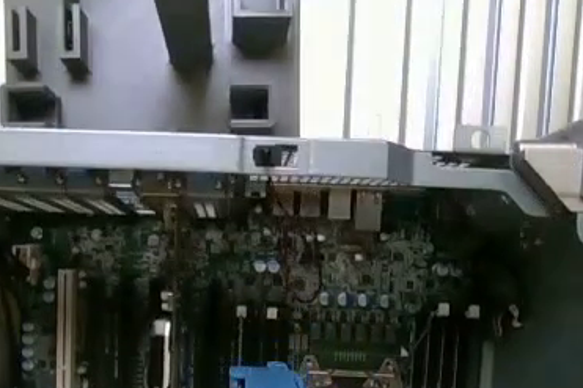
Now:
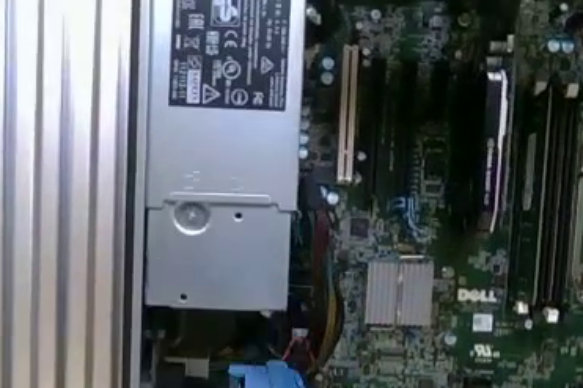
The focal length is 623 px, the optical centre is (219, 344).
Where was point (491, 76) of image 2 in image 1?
[155, 329]
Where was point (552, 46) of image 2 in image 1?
[258, 266]
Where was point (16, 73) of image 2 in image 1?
out of view
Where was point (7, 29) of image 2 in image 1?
out of view
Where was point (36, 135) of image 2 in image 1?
out of view
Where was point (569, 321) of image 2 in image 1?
out of view
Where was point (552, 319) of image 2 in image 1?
out of view
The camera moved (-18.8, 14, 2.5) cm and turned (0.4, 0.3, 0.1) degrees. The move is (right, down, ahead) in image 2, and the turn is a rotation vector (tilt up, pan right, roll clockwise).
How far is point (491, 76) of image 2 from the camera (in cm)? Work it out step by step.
In image 1: (155, 329)
Lens distortion: small
Corrected for the turn = (155, 329) rotated by (-0.4, -0.3, -0.1) degrees = (152, 333)
Disparity in x = 152 - 491 = -339 px
Pixels from centre = 152 - 219 = -67 px
Depth = (focal length * move right - pixels from centre * move ahead) / disparity = (623 * (-18.8) - (-67) * 2.5) / (-339) = (-11712.4 - (-167.5)) / (-339) = -11544.9 / (-339) = 34.1 cm
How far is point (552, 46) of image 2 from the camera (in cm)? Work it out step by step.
In image 1: (258, 266)
Lens distortion: small
Corrected for the turn = (258, 266) rotated by (-0.4, -0.3, -0.1) degrees = (255, 270)
Disparity in x = 255 - 552 = -297 px
Pixels from centre = 255 - 219 = 36 px
Depth = (focal length * move right - pixels from centre * move ahead) / disparity = (623 * (-18.8) - 36 * 2.5) / (-297) = (-11712.4 - 90) / (-297) = -11802.4 / (-297) = 39.7 cm
